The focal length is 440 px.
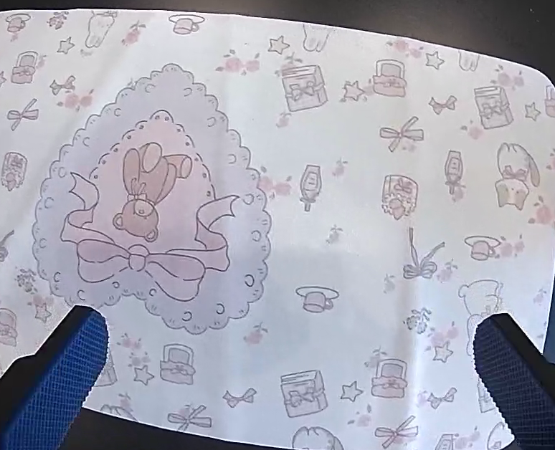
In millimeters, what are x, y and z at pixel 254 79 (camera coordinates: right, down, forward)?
(-22, -132, 388)

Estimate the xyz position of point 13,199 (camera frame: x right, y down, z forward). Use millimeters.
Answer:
(-266, -21, 388)

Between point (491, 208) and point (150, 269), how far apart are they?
0.316 m

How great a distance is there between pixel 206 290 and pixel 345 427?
6.99 inches

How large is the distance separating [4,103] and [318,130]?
33.2cm

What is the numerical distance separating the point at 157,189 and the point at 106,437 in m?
0.250

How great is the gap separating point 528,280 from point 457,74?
0.211m

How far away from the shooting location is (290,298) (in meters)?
0.379

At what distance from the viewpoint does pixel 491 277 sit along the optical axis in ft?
1.231

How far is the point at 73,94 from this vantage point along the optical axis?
1.286 feet

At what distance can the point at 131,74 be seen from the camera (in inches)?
15.41

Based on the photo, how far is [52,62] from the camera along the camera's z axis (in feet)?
1.296

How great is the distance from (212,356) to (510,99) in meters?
0.374

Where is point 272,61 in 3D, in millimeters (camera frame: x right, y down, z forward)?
(-5, -150, 389)

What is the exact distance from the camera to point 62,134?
39.0 cm

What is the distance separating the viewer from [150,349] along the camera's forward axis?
0.379 metres

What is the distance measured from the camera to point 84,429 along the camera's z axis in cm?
37.7

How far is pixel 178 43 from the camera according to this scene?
1.286ft
